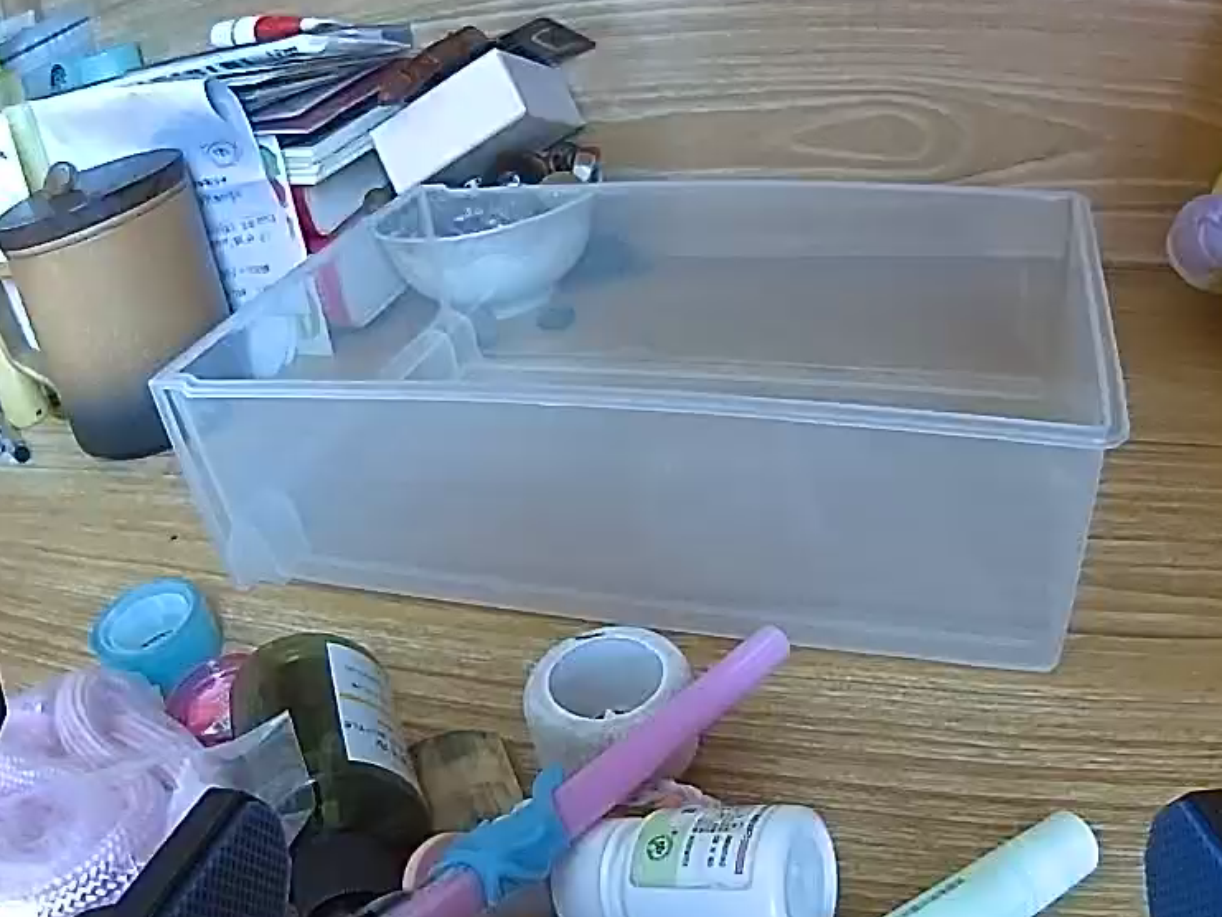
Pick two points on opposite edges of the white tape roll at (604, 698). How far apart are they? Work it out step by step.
True size ≈ 3.9 cm
Edge pixels: (530, 736), (661, 635)
Apparent size = √((661 - 530)² + (736 - 635)²) = 165 px
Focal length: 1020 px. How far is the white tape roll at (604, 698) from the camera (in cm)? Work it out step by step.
Distance from the camera = focal length · true size / apparent size = 1020 · 3.9 / 165 = 24.1 cm
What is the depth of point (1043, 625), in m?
0.238
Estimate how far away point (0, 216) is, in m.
0.339
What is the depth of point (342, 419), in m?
0.255
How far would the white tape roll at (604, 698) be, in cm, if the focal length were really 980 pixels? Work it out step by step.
Distance from the camera = focal length · true size / apparent size = 980 · 3.9 / 165 = 23.2 cm
